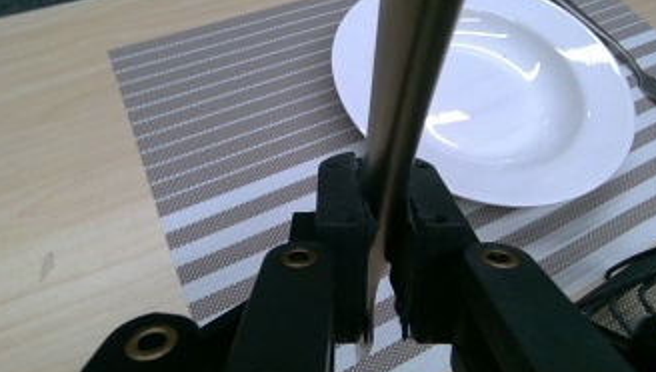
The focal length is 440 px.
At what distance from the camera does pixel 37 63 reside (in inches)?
12.44

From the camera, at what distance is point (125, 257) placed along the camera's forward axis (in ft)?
0.824

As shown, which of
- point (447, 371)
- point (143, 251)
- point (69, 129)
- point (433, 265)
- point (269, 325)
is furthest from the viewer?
point (69, 129)

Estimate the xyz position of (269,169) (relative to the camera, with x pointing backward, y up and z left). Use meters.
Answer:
(-0.285, 0.011, 0.038)

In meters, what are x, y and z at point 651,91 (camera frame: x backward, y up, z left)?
(-0.343, 0.077, -0.264)

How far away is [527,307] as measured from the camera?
0.060 metres

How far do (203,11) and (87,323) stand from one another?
0.249 m

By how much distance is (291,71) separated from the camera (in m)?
0.328

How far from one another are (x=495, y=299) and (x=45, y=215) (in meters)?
0.275

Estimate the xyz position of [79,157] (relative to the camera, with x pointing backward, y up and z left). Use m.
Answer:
(-0.280, 0.019, 0.159)

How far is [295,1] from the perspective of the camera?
368mm

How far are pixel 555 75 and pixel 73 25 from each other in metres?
0.374

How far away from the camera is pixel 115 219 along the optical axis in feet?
0.858

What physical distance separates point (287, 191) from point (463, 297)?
208mm

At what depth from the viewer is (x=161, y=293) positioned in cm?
24.4

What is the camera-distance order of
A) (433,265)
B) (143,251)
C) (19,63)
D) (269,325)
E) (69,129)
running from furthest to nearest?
1. (19,63)
2. (69,129)
3. (143,251)
4. (433,265)
5. (269,325)

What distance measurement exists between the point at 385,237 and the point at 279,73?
0.256 m

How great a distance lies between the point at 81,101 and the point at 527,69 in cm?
33.0

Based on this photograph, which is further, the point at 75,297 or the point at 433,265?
the point at 75,297

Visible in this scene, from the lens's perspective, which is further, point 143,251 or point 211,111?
point 211,111

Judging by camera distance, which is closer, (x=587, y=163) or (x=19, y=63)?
(x=587, y=163)

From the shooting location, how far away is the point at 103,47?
1.074 ft

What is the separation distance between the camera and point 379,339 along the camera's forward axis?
0.784 ft
